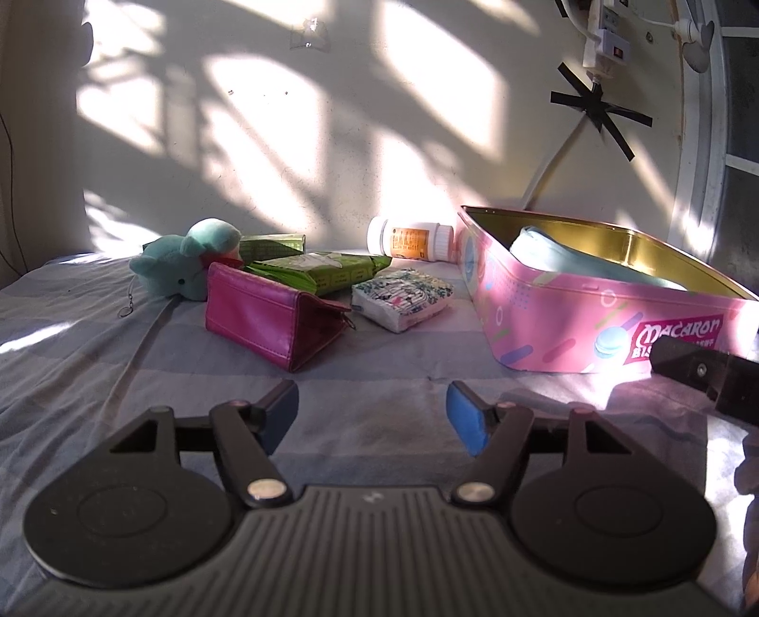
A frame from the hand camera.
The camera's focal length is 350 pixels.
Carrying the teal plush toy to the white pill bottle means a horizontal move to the right in the frame.
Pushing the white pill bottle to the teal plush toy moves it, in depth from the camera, closer
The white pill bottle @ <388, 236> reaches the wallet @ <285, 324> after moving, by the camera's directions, 2.9 inches to the left, 3.9 inches down and 8.9 inches back.
